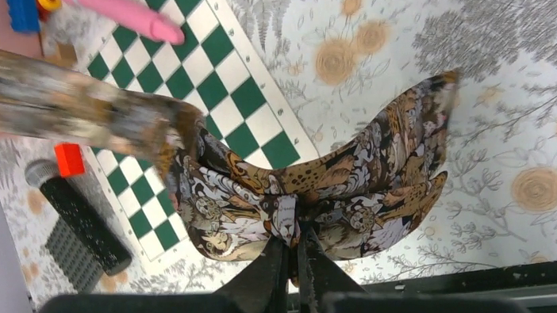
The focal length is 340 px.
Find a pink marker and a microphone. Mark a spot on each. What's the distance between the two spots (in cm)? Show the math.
Pink marker: at (130, 13), depth ~ 41.3 cm
Microphone: at (76, 211), depth ~ 53.1 cm
Offset in the image plane ~ 28.6 cm
Depth offset = 53.1 - 41.3 = 11.8 cm
Straight-line distance = sqrt(offset in the image plane**2 + depth offset**2) = sqrt(28.6**2 + 11.8**2) = 30.9 cm
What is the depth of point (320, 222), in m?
0.14
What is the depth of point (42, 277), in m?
0.66
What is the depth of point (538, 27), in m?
0.27
